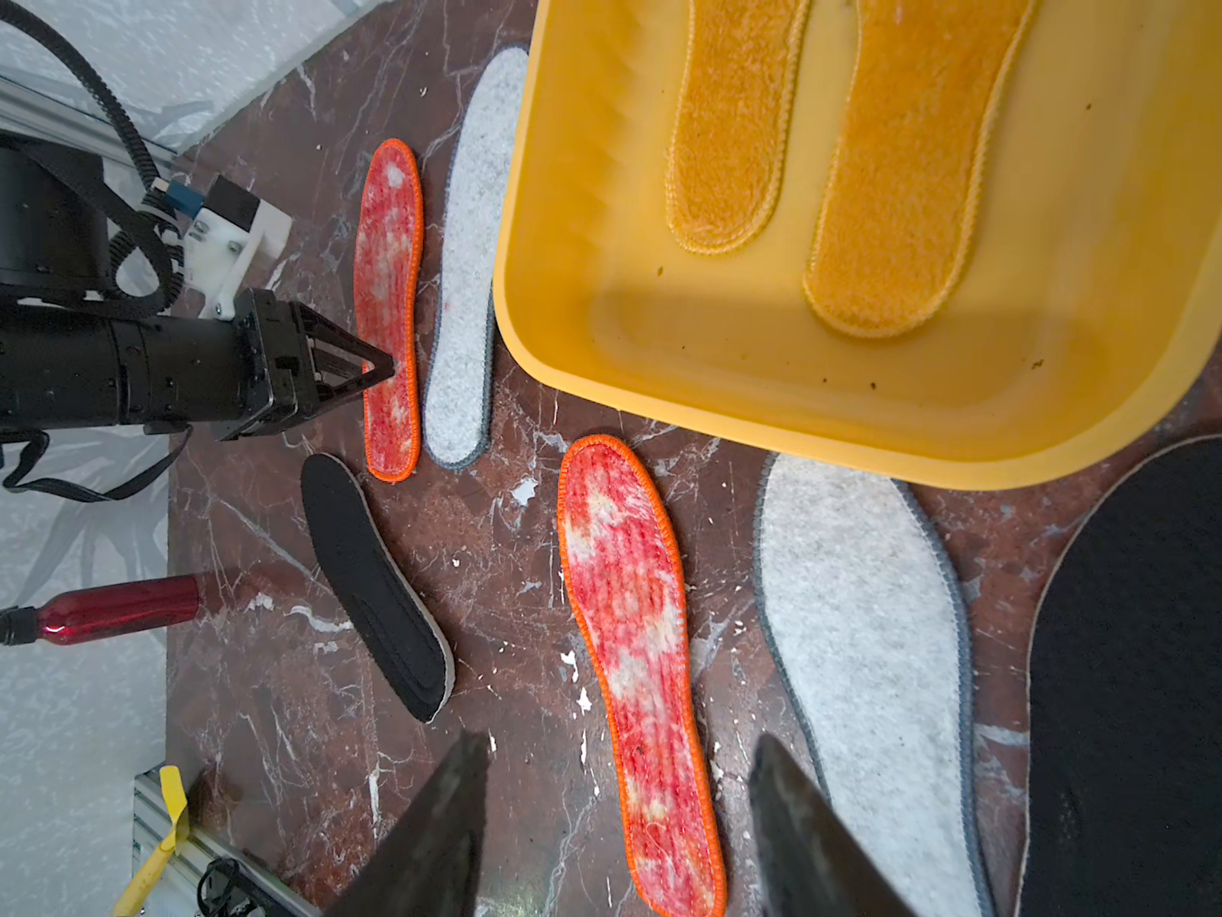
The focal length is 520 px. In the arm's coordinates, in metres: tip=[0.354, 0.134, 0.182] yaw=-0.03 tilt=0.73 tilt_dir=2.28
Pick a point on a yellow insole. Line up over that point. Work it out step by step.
Yellow insole: at (728, 141)
Where the gripper would land: (803, 598)
Error right in the picture ≈ -0.029 m
Error up in the picture ≈ 0.204 m
Picture right, in the arm's axes = (cos(yaw), sin(yaw)) = (cos(-0.03), sin(-0.03)) = (1.000, -0.030)
Picture up, in the arm's axes = (-sin(yaw), cos(yaw)) = (0.030, 1.000)
Move = error right × picture right + error up × picture up = -0.029 × (1.000, -0.030) + 0.204 × (0.030, 1.000) = (-0.023, 0.205) m
Target = tip + move = (0.354, 0.134) + (-0.023, 0.205) = (0.331, 0.339) m
Length of the move = √((-0.023)² + 0.205²) = 0.206 m
Lined up before the move (within 0.02 m)? 0.206 ≥ 0.02, so no
